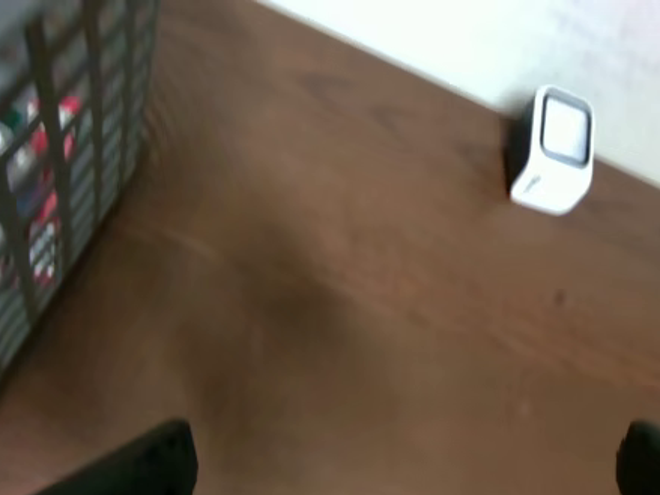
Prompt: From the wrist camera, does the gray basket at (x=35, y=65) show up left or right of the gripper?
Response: left

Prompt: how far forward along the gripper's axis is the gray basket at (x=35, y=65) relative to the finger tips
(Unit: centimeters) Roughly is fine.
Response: 11 cm

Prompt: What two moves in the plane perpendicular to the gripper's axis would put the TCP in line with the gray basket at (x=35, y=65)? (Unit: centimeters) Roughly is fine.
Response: 13 cm to the left, 6 cm up

